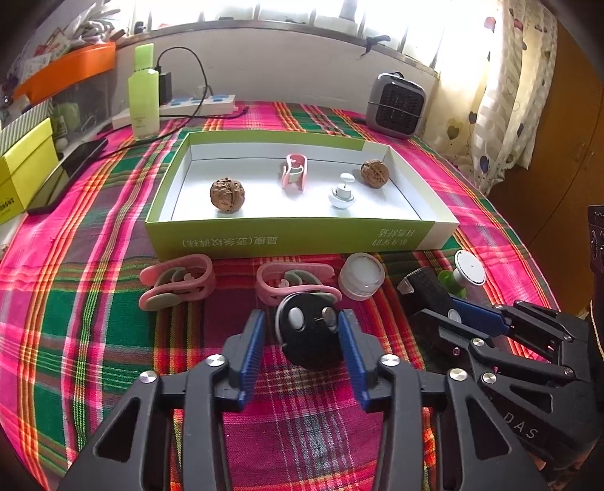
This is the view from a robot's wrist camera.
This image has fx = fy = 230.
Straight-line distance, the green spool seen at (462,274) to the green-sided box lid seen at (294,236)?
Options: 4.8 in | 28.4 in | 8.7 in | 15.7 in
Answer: 4.8 in
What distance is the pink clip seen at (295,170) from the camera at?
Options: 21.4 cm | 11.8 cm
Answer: 21.4 cm
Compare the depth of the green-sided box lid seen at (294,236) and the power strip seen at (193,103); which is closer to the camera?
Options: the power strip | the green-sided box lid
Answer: the green-sided box lid
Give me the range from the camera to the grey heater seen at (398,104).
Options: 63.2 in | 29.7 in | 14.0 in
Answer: 14.0 in
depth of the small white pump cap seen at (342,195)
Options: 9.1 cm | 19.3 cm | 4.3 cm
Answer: 19.3 cm
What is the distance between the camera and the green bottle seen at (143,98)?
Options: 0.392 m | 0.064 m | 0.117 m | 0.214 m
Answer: 0.214 m
